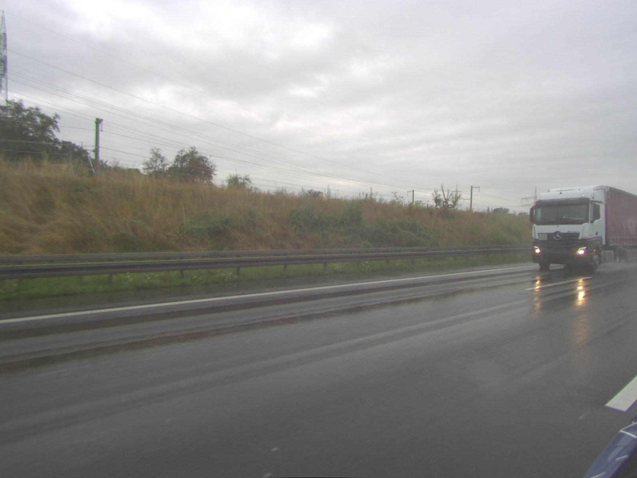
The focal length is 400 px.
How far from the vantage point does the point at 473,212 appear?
37324mm

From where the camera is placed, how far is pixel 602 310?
25.5 feet

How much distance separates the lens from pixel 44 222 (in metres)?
13.7

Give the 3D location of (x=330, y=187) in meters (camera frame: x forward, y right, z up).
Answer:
(29.31, 0.87, 3.65)

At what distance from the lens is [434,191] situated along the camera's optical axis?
1410 inches

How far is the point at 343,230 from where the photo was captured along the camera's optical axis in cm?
2203

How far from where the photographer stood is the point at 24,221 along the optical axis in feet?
42.8

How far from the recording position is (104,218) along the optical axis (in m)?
15.2

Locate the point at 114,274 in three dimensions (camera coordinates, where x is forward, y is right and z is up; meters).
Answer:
(12.38, -6.41, -1.06)

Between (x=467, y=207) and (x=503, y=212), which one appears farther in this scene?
(x=503, y=212)

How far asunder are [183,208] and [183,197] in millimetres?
565

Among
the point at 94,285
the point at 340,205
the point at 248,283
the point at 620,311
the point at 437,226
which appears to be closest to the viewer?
the point at 620,311

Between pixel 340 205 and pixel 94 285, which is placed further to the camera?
pixel 340 205

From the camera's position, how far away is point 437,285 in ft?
38.4

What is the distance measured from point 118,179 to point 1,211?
6347 millimetres

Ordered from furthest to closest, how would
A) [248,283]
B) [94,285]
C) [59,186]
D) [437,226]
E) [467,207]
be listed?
[467,207], [437,226], [59,186], [248,283], [94,285]

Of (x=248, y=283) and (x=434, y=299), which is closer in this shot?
(x=434, y=299)

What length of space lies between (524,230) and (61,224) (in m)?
39.1

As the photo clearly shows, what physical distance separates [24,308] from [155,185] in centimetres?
1126

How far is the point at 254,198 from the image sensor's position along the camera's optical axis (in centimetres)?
2254

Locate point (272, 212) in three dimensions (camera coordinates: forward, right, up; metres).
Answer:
(20.96, -2.44, 1.36)

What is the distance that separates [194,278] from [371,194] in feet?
66.6

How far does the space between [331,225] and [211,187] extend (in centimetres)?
694
